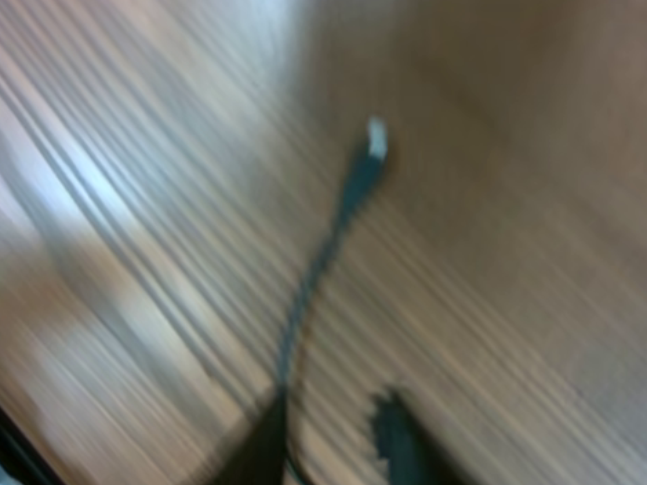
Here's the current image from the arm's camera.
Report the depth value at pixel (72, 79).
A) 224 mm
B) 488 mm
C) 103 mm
A)
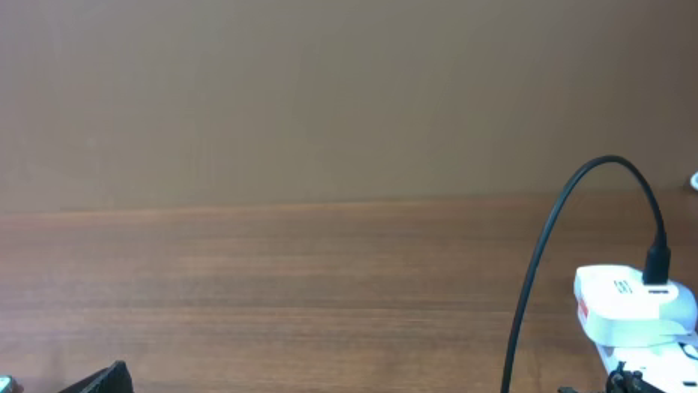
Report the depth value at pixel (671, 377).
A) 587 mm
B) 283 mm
B)
